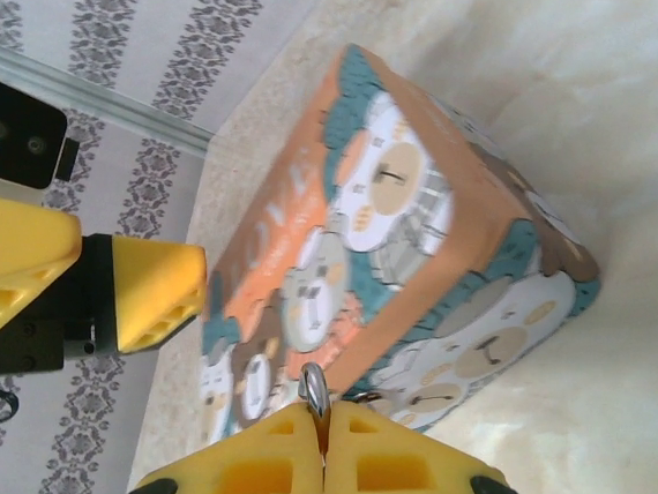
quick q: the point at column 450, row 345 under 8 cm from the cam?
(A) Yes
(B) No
B
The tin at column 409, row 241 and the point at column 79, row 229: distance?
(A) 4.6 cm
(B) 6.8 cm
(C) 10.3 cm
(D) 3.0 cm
C
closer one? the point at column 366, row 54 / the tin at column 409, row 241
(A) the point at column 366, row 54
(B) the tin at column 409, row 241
B
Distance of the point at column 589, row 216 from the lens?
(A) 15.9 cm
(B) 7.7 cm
A
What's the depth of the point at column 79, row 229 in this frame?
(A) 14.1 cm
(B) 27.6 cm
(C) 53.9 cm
A
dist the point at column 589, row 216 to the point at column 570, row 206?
0.9 cm
